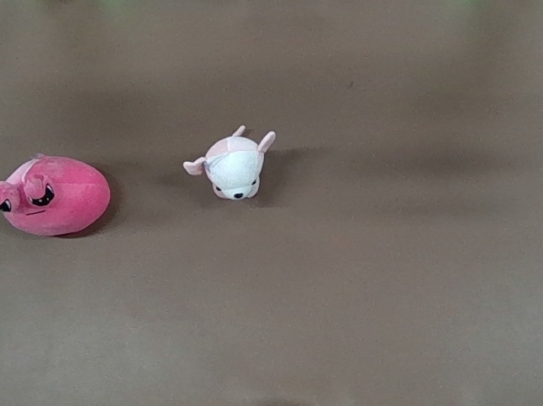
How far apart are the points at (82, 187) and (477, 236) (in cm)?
74.9
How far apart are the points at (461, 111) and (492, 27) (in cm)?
22.8
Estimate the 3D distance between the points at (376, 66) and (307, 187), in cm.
31.7
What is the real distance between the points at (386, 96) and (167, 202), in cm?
50.8
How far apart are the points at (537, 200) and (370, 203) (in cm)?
33.2
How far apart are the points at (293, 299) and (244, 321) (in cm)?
10.1
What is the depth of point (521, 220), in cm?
108.4
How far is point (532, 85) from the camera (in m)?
1.190
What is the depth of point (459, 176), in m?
1.117
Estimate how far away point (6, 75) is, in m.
1.215
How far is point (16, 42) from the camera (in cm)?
124.6
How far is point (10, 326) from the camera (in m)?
1.027
